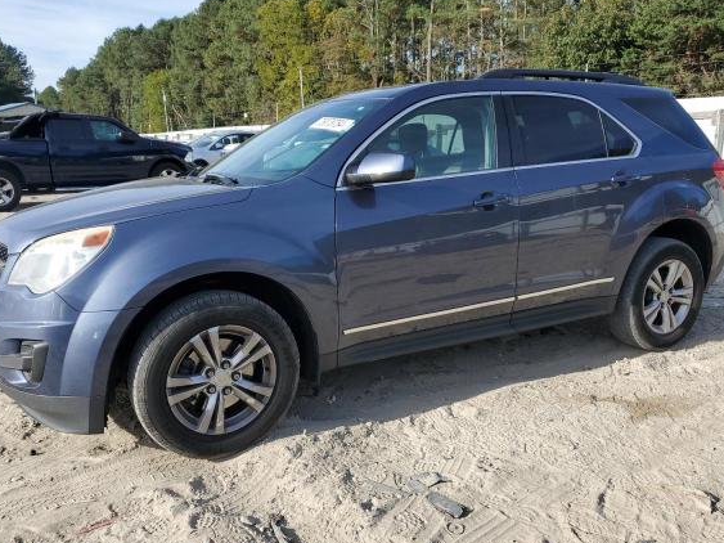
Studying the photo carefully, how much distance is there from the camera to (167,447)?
3.08 metres

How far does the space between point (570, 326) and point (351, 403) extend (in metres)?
2.26

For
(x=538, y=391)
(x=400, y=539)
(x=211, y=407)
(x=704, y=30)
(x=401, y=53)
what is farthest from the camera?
(x=401, y=53)

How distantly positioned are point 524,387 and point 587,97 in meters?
1.91

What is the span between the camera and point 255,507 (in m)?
2.82

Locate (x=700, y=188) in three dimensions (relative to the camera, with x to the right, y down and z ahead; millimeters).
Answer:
(2326, -570, 4636)

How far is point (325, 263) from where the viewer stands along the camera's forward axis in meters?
3.30

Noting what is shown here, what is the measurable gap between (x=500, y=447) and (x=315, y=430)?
0.94m

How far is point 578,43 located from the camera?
139 ft

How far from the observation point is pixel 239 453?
3.24m

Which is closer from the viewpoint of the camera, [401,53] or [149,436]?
[149,436]

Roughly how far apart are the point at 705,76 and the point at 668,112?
139 ft

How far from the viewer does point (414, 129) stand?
370 centimetres

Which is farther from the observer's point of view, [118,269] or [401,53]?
[401,53]

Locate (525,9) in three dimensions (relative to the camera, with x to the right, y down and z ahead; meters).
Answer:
(13.87, -22.23, 57.10)

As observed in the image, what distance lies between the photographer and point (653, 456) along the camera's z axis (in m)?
3.23

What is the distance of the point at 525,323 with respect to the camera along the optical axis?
4.06 meters

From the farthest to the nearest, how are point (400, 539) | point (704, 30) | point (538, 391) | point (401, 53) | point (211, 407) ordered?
point (401, 53), point (704, 30), point (538, 391), point (211, 407), point (400, 539)

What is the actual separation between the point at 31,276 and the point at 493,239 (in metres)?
2.36

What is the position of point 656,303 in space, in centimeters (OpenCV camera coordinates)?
(199, 21, 454)

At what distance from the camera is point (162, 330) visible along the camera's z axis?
2973 millimetres

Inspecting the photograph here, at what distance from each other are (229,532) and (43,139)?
11.5 metres
